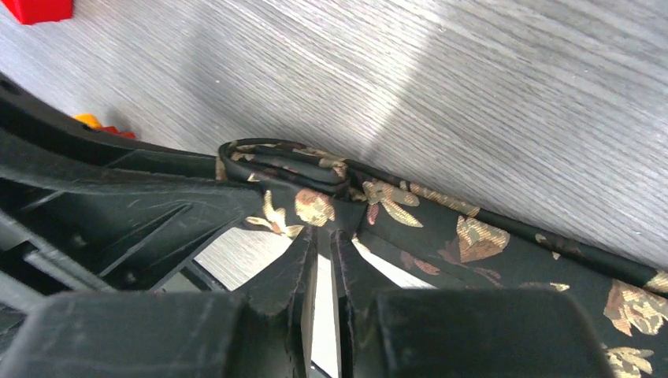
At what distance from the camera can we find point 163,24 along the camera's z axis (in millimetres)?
199

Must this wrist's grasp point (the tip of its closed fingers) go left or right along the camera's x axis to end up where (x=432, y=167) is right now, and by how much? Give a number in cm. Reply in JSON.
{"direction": "right", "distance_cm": 4.9}

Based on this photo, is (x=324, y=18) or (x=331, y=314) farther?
(x=331, y=314)

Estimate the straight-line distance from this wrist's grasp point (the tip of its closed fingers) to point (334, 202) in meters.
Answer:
0.016

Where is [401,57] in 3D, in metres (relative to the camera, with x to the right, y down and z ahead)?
(0.029, -0.056, 0.139)

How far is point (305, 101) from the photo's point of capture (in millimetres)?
173

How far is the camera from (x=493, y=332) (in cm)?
3.2

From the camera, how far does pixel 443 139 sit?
0.477 feet

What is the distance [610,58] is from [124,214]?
0.189 m

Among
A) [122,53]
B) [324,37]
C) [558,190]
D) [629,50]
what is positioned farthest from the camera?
[122,53]

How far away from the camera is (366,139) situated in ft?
0.540

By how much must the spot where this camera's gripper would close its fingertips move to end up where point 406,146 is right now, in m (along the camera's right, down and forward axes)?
(0.038, -0.040, 0.006)

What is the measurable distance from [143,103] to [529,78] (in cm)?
24.0

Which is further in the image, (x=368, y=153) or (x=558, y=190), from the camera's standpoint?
(x=368, y=153)

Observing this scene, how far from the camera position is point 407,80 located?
14.2 centimetres

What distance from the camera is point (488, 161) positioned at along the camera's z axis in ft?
0.460

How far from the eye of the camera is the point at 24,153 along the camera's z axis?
119 mm

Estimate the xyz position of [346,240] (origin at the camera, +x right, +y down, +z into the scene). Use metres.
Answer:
(0.006, 0.017, 0.123)

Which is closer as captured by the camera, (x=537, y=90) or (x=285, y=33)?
(x=537, y=90)

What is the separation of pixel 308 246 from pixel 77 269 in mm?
93

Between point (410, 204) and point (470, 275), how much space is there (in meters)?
0.041

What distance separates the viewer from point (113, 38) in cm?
22.9

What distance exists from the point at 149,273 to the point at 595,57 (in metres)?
0.200

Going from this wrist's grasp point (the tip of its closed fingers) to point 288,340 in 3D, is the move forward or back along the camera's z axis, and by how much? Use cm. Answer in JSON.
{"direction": "back", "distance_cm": 8.7}

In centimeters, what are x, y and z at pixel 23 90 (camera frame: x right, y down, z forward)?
(-13.4, -4.5, 14.7)

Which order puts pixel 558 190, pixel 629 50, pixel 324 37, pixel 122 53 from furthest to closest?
pixel 122 53 > pixel 324 37 > pixel 558 190 > pixel 629 50
